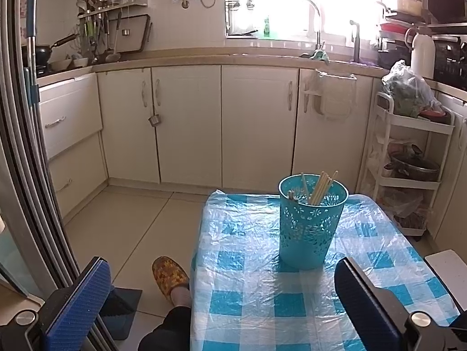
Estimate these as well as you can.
**Suppose the image is mirrored across its horizontal midline. Is the teal perforated holder at [312, 222] then left or right of centre?**
Right

**Gust hitting the teal perforated holder at [312, 222] on its outward-facing side: would it move right or left in the photo?**
Left

